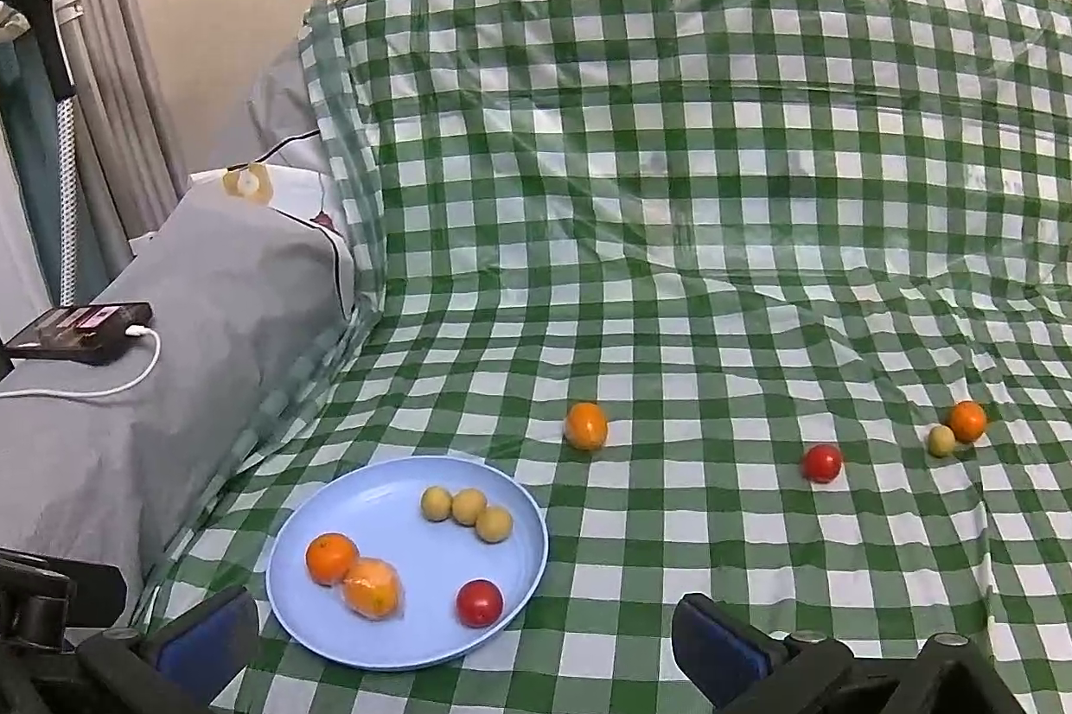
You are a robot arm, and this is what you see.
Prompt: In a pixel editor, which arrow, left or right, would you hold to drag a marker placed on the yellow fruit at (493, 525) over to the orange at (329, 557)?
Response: left

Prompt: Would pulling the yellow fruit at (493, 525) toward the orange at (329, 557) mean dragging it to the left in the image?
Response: yes

